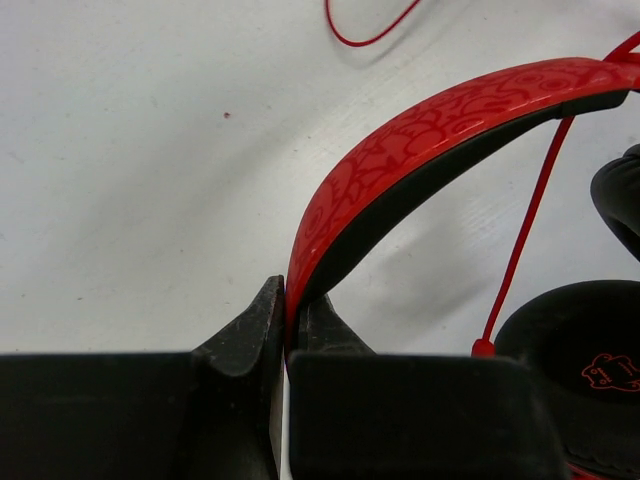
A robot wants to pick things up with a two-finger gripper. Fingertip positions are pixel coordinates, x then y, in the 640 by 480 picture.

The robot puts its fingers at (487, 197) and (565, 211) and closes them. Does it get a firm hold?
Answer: Yes

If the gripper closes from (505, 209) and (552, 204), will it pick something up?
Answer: Yes

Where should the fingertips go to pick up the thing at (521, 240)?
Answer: [[491, 203], [563, 209]]

